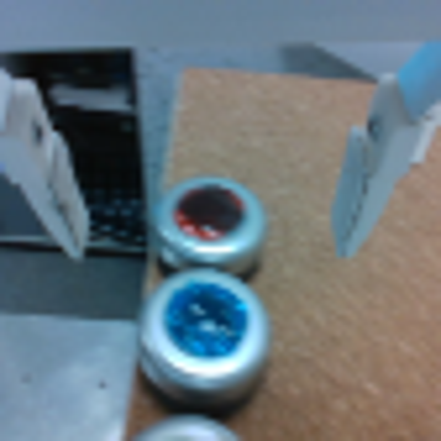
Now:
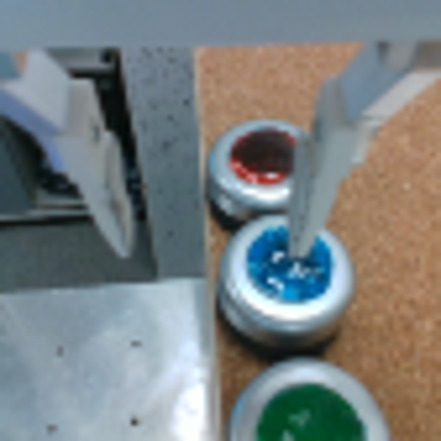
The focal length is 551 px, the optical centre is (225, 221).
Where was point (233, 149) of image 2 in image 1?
[180, 201]
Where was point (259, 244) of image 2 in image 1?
[182, 295]
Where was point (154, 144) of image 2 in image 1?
hidden
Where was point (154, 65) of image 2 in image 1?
[168, 114]
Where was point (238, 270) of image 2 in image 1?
[157, 317]
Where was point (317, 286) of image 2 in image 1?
[229, 346]
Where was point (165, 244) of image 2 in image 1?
hidden
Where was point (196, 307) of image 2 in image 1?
hidden
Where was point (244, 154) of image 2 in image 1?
[189, 207]
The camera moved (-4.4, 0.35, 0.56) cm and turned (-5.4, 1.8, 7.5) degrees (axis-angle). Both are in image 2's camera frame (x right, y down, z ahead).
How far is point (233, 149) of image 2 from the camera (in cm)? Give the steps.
Match in image 1: (180, 201)
Lens distortion: small
Corrected for the turn = (180, 201) rotated by (5.4, -1.8, -7.5) degrees = (156, 156)
Parallax in x = 156 - 233 = -77 px
Pixels from centre = 156 - 225 = -69 px
Depth = (focal length * move right - pixels from centre * move ahead) / parallax = (551 * (-4.4) - (-69) * 0.56) / (-77) = (-2424.4 - (-38.64)) / (-77) = -2385.76 / (-77) = 31.0 cm
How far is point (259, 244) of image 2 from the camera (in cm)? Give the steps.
Match in image 1: (182, 295)
Lens distortion: small
Corrected for the turn = (182, 295) rotated by (5.4, -1.8, -7.5) degrees = (172, 249)
Parallax in x = 172 - 259 = -87 px
Pixels from centre = 172 - 225 = -53 px
Depth = (focal length * move right - pixels from centre * move ahead) / parallax = (551 * (-4.4) - (-53) * 0.56) / (-87) = (-2424.4 - (-29.68)) / (-87) = -2394.72 / (-87) = 27.5 cm
